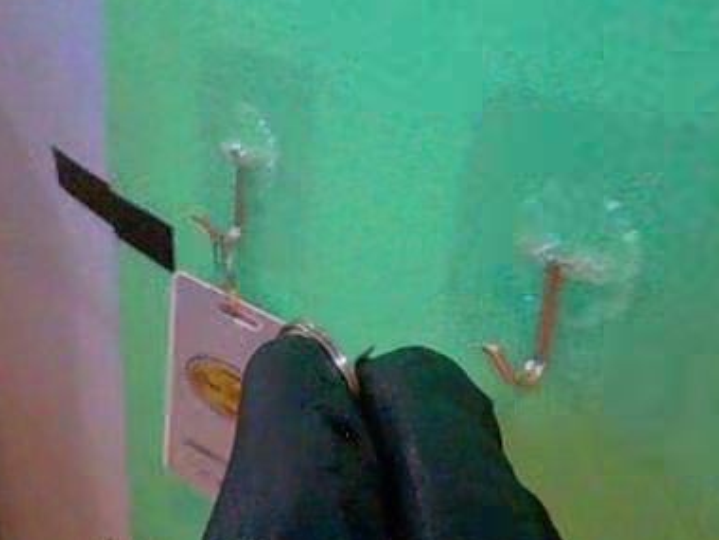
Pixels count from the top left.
(1) How much distance separates the camera from the bare hook at [530, 374] (inches)? Reply in plain English.
Solution: Depth: 6.4 in.
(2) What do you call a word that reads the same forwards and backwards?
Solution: a palindrome
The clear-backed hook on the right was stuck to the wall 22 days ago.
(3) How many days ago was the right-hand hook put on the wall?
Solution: The right-hand hook was put up 22 days ago.
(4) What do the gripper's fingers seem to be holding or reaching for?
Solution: The dark fingers overlap the edge of a pale card with a round yellowish emblem, with a curved silvery edge at their tips.
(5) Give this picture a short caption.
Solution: Robot gripper by hooks on a green wall
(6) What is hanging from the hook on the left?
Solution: a pale badge-like card
